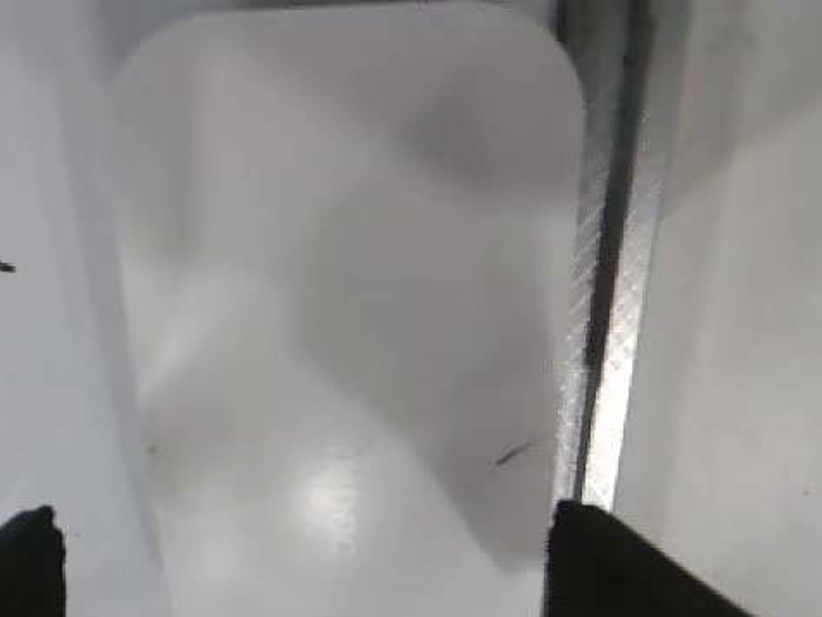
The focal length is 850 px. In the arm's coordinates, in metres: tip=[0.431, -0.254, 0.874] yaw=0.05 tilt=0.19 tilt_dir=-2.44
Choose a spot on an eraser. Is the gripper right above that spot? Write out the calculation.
Eraser: at (349, 381)
Going straight down, the gripper lands at: (311, 509)
Gap right in the picture ≈ 0.005 m
Gap up in the picture ≈ 0.023 m
Picture right, in the arm's axes = (cos(yaw), sin(yaw)) = (cos(0.05), sin(0.05)) = (0.999, 0.050)
Picture up, in the arm's axes = (-sin(yaw), cos(yaw)) = (-0.050, 0.999)
Move = gap right × picture right + gap up × picture up = 0.005 × (0.999, 0.050) + 0.023 × (-0.050, 0.999) = (0.004, 0.023) m
Target = tip + move = (0.431, -0.254) + (0.004, 0.023) = (0.435, -0.231) m
Distance to move = √(0.004² + 0.023²) = 0.023 m
Lined up (within 0.02 m)? 0.023 ≥ 0.02, so no
